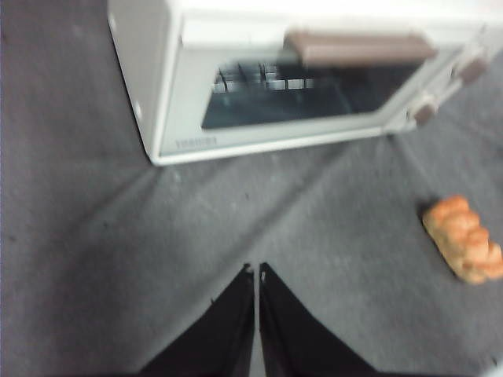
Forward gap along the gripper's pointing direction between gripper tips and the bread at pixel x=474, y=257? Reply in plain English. The axial distance from the jaws to the bread at pixel x=474, y=257 is 0.235 meters.
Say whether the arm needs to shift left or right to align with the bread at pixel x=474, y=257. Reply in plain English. Aligning the TCP with the bread at pixel x=474, y=257 requires a shift to the right.
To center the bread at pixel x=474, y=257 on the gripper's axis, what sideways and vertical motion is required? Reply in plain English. The alignment correction needed for the bread at pixel x=474, y=257 in the gripper's own frame is 0.243 meters to the right and 0.141 meters down.
